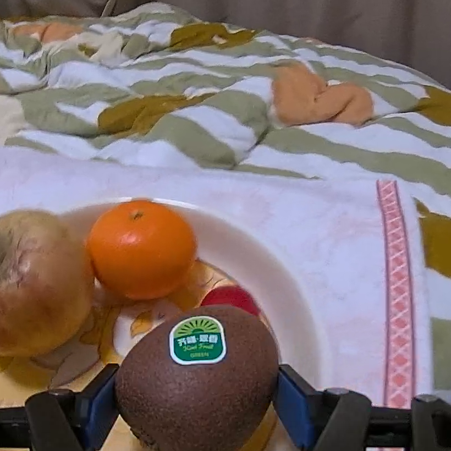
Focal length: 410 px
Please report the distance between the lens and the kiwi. 114 mm.
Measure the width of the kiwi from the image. Best guess: 55 mm.
